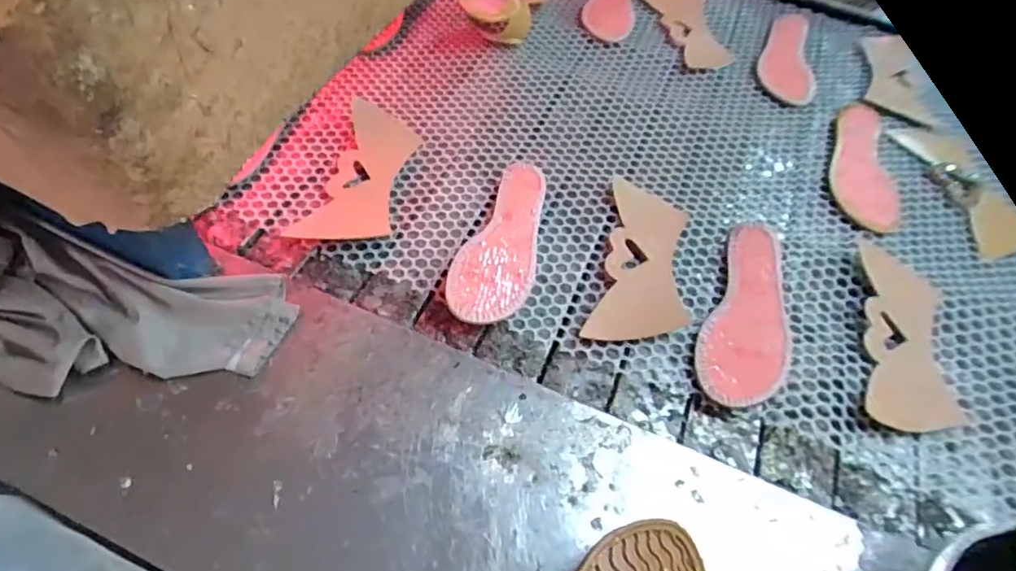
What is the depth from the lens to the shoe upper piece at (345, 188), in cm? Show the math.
Edge pixels: (375, 103), (302, 239)
Real size parallel to the image plane ≈ 17.6 cm
Size in pixels = sqrt((375 - 302)^2 + (239 - 103)^2) = 154 px
Focal length ≈ 550 px
Distance = focal length * real size / size in pixels = 550 * 17.6 / 154 = 62.9 cm
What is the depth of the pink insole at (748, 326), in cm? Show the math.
Edge pixels: (743, 224), (743, 407)
Real size parallel to the image plane ≈ 18.7 cm
Size in pixels = 407 - 224 = 183 px
Distance = focal length * real size / size in pixels = 550 * 18.7 / 183 = 56.2 cm
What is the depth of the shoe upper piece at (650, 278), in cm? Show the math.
Edge pixels: (632, 183), (599, 341)
Real size parallel to the image plane ≈ 17.4 cm
Size in pixels = sqrt((632 - 599)^2 + (341 - 183)^2) = 161 px
Distance = focal length * real size / size in pixels = 550 * 17.4 / 161 = 59.4 cm
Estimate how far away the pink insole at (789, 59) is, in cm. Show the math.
Edge pixels: (786, 14), (796, 106)
Real size parallel to the image plane ≈ 14.5 cm
Size in pixels = sqrt((796 - 786)^2 + (106 - 14)^2) = 93 px
Distance = focal length * real size / size in pixels = 550 * 14.5 / 93 = 85.8 cm
